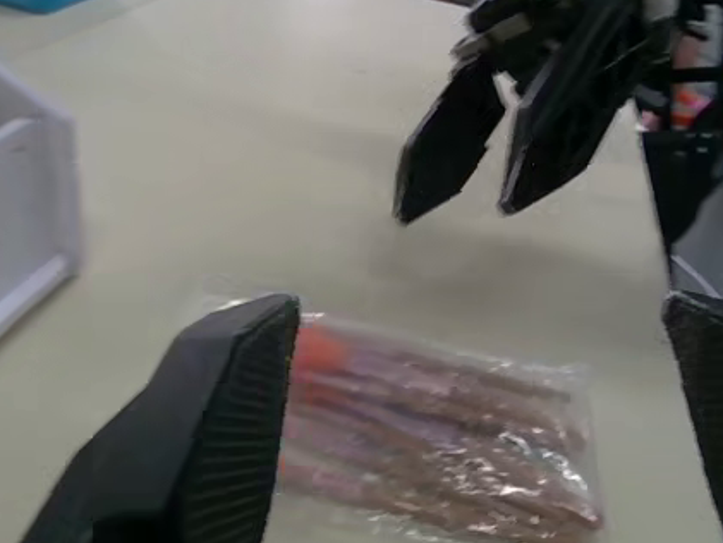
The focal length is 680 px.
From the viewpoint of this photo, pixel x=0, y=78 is 22.6 centimeters away.
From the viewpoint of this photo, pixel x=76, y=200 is 25.1 centimeters away.
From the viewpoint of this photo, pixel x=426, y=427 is 22.2 centimeters away.
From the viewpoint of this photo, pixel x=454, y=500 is 20.1 centimeters away.
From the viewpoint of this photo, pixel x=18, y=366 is 22.9 centimeters away.
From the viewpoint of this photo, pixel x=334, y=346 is 24.6 centimeters away.
